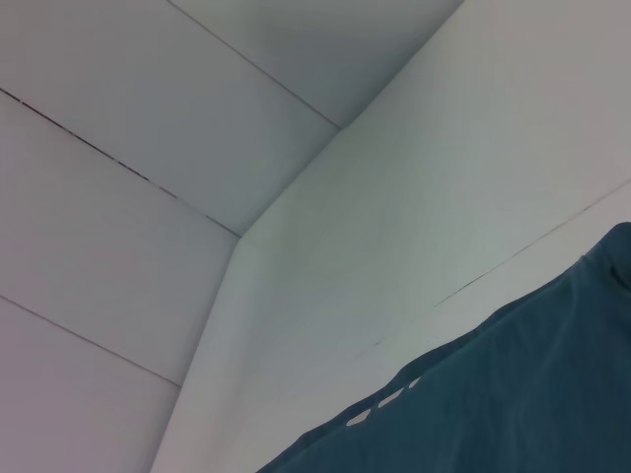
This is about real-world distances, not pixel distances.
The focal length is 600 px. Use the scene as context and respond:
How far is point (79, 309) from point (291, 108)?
1.670 ft

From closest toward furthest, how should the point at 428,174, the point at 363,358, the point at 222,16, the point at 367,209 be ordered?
the point at 363,358 → the point at 428,174 → the point at 367,209 → the point at 222,16

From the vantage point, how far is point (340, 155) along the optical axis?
101.5cm

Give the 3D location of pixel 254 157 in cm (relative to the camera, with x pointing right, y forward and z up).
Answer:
(-13.0, 116.0, 15.8)

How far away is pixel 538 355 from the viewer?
36.8cm

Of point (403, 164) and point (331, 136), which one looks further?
point (331, 136)

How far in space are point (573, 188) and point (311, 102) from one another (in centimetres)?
68.5

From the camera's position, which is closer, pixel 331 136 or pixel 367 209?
pixel 367 209

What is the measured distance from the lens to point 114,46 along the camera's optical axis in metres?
1.037

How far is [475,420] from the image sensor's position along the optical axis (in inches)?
15.15

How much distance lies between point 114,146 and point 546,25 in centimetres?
84.7

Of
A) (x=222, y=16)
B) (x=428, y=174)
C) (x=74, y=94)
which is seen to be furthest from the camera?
(x=74, y=94)

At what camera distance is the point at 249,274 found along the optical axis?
1.093 metres

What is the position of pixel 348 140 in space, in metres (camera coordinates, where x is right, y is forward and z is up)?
(0.046, 1.025, 0.168)

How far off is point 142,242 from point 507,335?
906 mm

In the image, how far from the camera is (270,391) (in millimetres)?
713

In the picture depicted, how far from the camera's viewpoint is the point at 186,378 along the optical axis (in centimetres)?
107.9

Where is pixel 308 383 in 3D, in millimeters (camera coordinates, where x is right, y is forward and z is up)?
(-15, 639, -156)

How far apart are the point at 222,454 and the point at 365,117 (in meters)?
0.580

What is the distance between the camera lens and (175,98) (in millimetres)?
1090

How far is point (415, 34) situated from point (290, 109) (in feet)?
0.842

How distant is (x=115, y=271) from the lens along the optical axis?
43.66 inches

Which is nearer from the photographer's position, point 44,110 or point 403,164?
point 403,164
